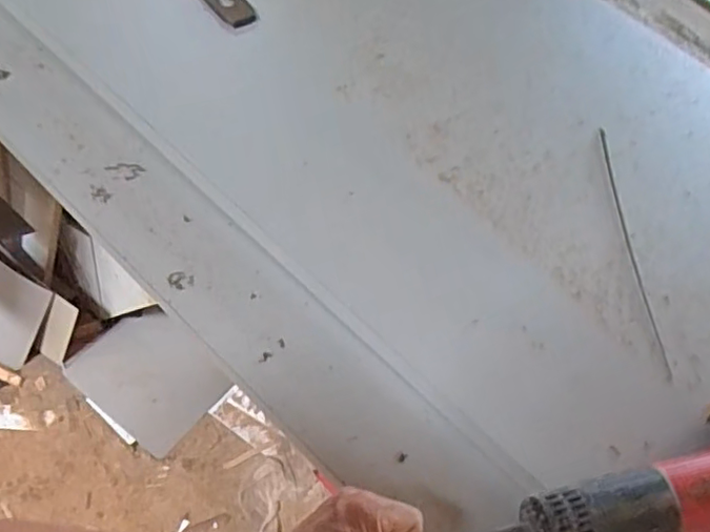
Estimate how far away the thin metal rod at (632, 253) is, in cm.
66.7
